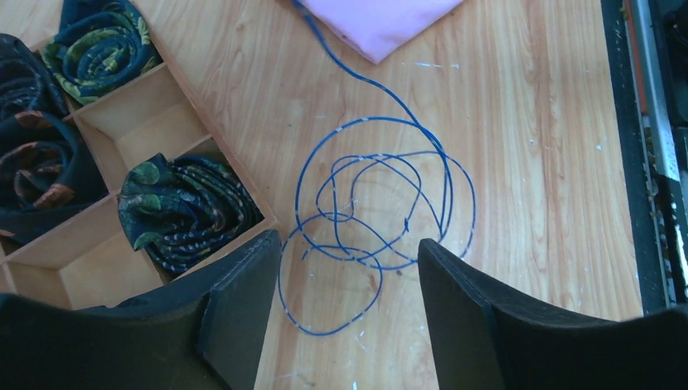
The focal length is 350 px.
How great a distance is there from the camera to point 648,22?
35.0 centimetres

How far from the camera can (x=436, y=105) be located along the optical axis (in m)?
0.327

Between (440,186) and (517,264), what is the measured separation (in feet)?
0.287

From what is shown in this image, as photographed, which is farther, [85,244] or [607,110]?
[607,110]

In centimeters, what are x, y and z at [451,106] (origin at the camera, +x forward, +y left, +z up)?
(32.6, -9.4, 8.6)

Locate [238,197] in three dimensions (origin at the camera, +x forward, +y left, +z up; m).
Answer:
(0.258, 0.083, 0.001)

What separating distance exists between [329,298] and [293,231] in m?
0.063

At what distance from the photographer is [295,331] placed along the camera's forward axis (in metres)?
0.268

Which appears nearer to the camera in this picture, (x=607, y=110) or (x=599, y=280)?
(x=599, y=280)

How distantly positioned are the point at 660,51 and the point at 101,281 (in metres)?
0.546

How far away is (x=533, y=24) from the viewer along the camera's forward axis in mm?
353

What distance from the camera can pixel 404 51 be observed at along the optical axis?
1.140 ft

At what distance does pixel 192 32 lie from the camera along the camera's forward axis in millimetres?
364

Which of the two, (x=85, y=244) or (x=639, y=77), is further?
(x=639, y=77)

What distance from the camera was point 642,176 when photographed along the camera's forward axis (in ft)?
0.998

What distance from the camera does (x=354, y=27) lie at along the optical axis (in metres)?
0.324

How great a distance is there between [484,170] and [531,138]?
0.054 meters
